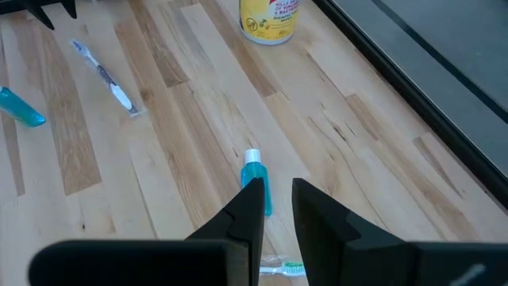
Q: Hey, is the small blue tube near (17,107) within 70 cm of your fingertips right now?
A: yes
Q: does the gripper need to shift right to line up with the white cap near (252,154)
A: no
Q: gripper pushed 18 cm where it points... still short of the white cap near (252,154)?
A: yes
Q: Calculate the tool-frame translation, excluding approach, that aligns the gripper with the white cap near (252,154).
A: left by 1.3 cm; down by 8.2 cm
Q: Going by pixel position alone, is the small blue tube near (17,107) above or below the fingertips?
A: above
